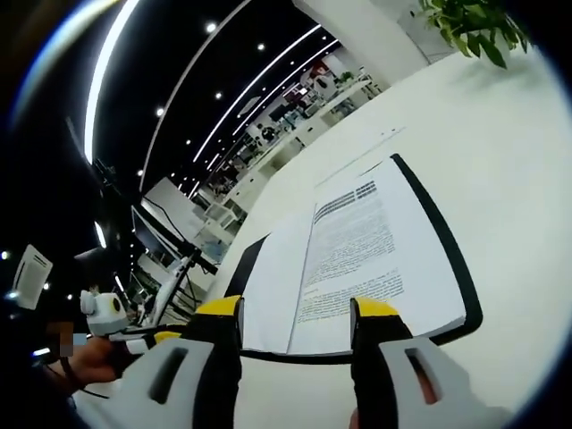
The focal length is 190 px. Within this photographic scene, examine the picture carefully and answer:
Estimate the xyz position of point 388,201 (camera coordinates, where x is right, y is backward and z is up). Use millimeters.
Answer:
(131, -237, 24)

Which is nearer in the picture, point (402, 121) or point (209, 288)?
point (402, 121)

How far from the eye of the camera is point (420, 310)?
0.374 feet

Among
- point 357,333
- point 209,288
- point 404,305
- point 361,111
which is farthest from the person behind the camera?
point 361,111

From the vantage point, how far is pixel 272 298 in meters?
0.282

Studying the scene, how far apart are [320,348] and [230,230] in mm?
3591

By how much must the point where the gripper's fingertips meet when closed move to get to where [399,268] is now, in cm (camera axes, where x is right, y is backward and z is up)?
(10.0, -3.3, 1.3)

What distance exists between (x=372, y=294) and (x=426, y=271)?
5.8 centimetres

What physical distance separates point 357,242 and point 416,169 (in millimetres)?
152

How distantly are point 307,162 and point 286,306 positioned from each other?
649 mm

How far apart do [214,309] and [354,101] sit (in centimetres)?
521.3

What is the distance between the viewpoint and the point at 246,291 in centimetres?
37.1

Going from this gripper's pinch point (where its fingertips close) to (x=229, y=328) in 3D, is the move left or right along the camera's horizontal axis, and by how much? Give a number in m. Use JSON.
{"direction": "left", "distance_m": 0.034}

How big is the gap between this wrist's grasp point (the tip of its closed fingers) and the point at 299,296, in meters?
0.123

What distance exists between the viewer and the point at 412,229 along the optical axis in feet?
0.577

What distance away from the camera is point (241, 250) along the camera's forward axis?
601 millimetres

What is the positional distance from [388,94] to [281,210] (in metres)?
0.733

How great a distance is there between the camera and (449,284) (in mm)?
107

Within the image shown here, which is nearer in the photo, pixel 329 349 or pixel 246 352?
pixel 329 349

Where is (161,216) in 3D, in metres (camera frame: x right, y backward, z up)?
(-3.107, -3.679, 0.044)

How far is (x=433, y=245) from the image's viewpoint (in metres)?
0.143

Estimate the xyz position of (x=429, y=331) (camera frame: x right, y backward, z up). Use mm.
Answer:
(103, -96, -85)

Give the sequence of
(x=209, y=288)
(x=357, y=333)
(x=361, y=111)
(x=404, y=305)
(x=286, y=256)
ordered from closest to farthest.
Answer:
(x=357, y=333)
(x=404, y=305)
(x=286, y=256)
(x=209, y=288)
(x=361, y=111)

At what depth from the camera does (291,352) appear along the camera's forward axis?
175 mm

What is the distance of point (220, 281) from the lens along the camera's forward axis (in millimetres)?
551

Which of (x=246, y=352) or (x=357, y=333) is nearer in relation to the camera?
(x=357, y=333)

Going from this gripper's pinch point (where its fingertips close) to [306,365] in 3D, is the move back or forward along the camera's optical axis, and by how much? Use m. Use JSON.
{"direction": "forward", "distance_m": 0.035}
